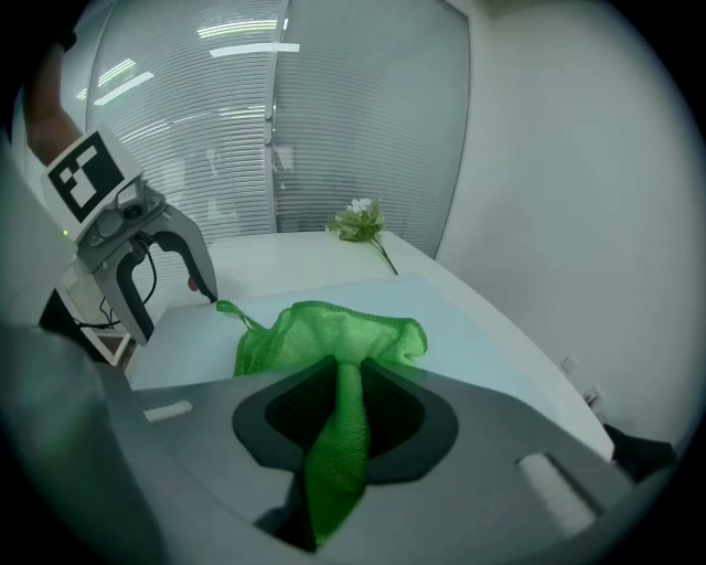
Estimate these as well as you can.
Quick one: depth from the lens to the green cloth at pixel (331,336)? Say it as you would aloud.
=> Twelve centimetres
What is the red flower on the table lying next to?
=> The flower is white, not red.
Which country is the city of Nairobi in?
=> Nairobi is in Kenya.
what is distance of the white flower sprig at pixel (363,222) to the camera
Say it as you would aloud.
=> Forty-three centimetres
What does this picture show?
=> A gripper holds a green cloth over a white table, with a second gripper at the left and a white flower with leaves lying further back.
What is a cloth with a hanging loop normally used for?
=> Wiping and drying things
